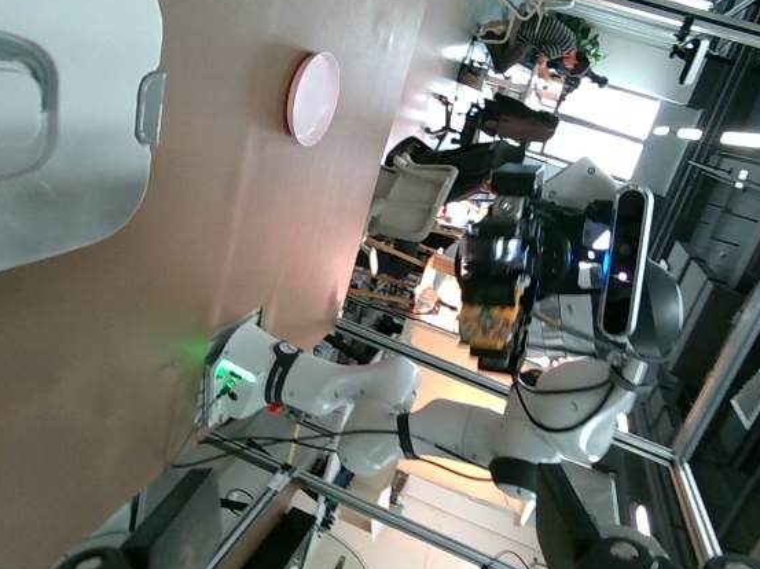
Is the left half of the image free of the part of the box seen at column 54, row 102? No.
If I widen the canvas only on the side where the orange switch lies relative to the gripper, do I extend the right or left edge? Right.
